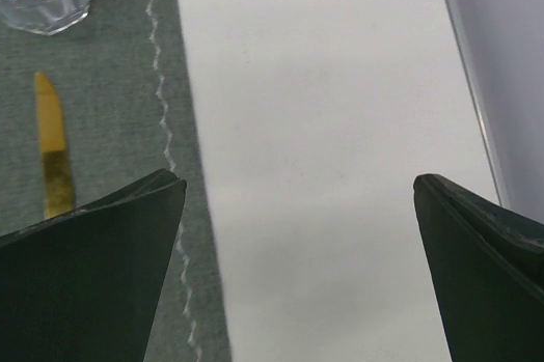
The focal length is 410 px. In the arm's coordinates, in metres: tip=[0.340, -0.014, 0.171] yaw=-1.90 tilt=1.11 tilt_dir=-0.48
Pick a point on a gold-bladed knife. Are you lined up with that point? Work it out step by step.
Gold-bladed knife: pixel (59, 191)
Where the gripper would land if lowered vertically: (235, 202)
Gap right in the image ≈ -0.117 m
Gap up in the image ≈ 0.005 m
Image right, in the arm's axes = (cos(yaw), sin(yaw)) = (cos(-1.90), sin(-1.90)) = (-0.323, -0.946)
Image up, in the arm's axes = (-sin(yaw), cos(yaw)) = (0.946, -0.323)
Move = gap right × image right + gap up × image up = -0.117 × (-0.323, -0.946) + 0.005 × (0.946, -0.323) = (0.043, 0.109) m
Goal = tip + move = (0.340, -0.014) + (0.043, 0.109) = (0.383, 0.095) m
Length of the move = √(0.043² + 0.109²) = 0.117 m
Lined up (within 0.02 m)? 0.117 ≥ 0.02, so no
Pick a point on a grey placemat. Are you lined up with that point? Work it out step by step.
Grey placemat: pixel (101, 64)
Where the gripper would land if lowered vertically: (235, 202)
Gap right in the image ≈ -0.101 m
Gap up in the image ≈ 0.095 m
Image right, in the arm's axes = (cos(yaw), sin(yaw)) = (cos(-1.90), sin(-1.90)) = (-0.323, -0.946)
Image up, in the arm's axes = (-sin(yaw), cos(yaw)) = (0.946, -0.323)
Move = gap right × image right + gap up × image up = -0.101 × (-0.323, -0.946) + 0.095 × (0.946, -0.323) = (0.122, 0.065) m
Goal = tip + move = (0.340, -0.014) + (0.122, 0.065) = (0.462, 0.051) m
Length of the move = √(0.122² + 0.065²) = 0.138 m
Lined up (within 0.02 m)? 0.138 ≥ 0.02, so no
